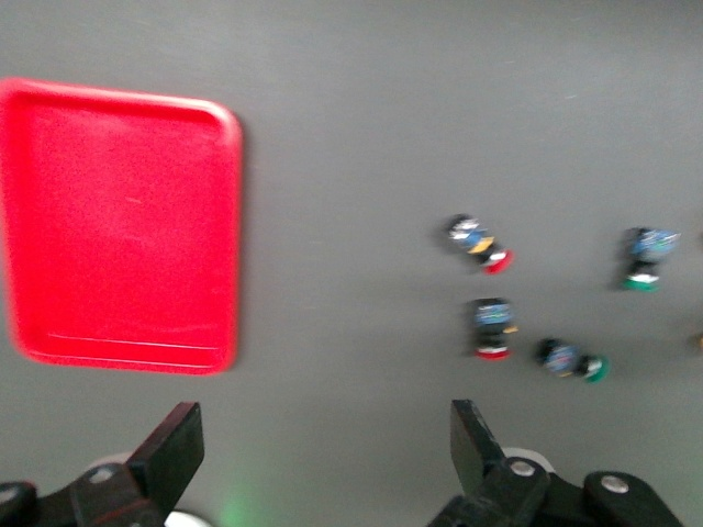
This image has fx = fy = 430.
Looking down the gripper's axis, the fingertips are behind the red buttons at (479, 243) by 34.5 cm.
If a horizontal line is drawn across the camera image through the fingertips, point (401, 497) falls below it.
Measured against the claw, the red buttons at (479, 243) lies right.
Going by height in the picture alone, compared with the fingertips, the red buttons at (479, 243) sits higher.
